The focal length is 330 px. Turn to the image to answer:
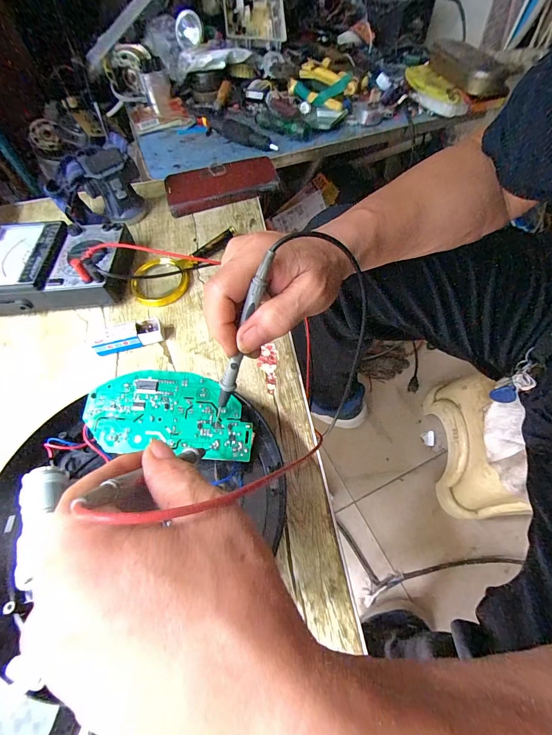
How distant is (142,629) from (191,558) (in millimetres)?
22

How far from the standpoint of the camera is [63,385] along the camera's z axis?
36.3cm

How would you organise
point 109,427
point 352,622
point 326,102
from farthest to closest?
point 326,102
point 109,427
point 352,622

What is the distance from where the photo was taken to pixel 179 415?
0.940 feet

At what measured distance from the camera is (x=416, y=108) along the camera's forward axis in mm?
611

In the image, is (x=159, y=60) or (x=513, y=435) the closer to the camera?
(x=513, y=435)

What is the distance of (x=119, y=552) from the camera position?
4.36 inches

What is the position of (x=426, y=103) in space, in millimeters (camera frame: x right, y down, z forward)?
(277, -487, 609)

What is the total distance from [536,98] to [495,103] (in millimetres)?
564

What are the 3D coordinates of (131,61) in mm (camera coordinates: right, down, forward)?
(-271, -574, 621)

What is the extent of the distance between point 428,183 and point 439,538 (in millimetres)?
666

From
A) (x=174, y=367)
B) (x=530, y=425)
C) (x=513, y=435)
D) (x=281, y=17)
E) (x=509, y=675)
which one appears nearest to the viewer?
(x=509, y=675)

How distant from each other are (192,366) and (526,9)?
4.105ft

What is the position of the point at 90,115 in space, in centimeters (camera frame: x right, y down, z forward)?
(-42.2, -57.2, 75.0)

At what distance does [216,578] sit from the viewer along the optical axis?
0.108 meters

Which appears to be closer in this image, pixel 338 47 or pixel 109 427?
pixel 109 427

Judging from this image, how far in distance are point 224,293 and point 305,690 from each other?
7.46 inches

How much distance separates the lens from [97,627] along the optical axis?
0.098 m

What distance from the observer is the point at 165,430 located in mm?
283

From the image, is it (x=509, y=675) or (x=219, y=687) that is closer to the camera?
(x=219, y=687)

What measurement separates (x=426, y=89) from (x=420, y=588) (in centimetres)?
92.6

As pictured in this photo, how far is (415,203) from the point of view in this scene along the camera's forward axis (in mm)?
299

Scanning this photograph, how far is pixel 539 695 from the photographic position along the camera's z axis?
0.124m
